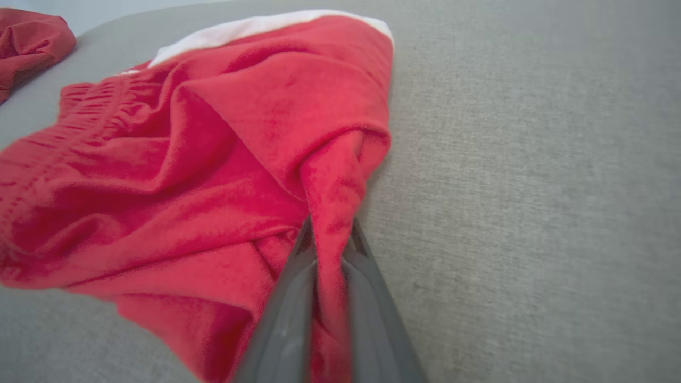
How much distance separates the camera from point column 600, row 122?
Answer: 11.3 cm.
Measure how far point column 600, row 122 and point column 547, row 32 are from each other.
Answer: 8.7 cm.
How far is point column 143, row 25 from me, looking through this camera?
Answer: 29.4 cm.
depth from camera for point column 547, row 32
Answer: 15.8 cm.
